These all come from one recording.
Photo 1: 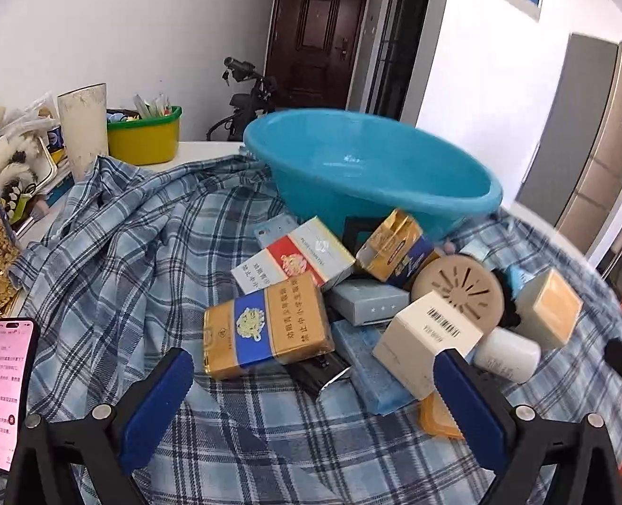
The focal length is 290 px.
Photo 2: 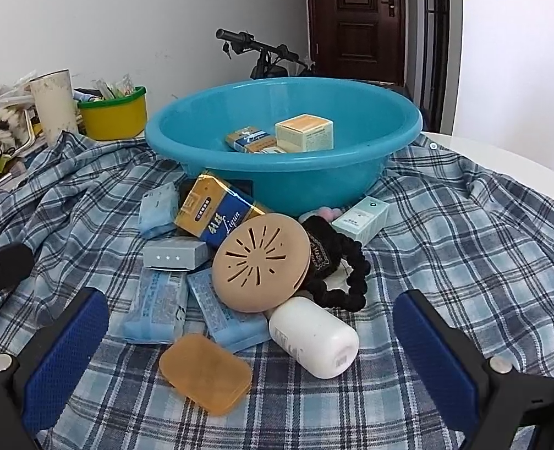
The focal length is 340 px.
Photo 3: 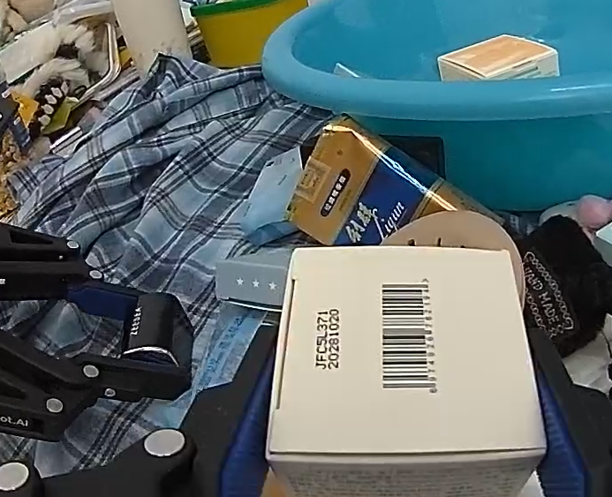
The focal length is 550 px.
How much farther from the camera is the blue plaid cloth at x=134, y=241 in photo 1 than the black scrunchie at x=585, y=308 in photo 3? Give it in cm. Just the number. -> 6.9
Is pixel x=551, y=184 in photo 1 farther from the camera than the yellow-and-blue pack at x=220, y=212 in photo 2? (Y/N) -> Y
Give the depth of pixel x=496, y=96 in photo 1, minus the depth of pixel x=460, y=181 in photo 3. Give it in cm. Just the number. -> 104.4
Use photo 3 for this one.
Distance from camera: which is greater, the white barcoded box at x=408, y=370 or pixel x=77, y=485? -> white barcoded box at x=408, y=370
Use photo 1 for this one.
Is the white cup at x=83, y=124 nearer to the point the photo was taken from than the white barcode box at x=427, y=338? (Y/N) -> N
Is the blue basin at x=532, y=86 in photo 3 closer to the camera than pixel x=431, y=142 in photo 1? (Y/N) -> Y
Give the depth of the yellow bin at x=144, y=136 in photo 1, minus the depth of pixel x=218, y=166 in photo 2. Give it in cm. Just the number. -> 11.8
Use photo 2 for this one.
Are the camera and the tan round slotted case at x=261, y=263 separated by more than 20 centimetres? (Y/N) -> Y
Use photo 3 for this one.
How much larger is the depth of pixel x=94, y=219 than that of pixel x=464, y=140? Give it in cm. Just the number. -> 14.2
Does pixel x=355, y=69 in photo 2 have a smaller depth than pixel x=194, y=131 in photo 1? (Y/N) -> N
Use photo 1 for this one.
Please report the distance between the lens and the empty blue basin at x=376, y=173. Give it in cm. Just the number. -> 49.2
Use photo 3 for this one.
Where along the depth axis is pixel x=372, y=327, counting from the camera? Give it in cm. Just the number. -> 10.7
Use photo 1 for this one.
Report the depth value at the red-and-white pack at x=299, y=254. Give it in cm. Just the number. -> 23.8
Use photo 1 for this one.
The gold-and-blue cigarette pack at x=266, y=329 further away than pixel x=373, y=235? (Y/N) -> N
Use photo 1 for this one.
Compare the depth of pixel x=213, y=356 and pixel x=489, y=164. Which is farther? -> pixel x=489, y=164
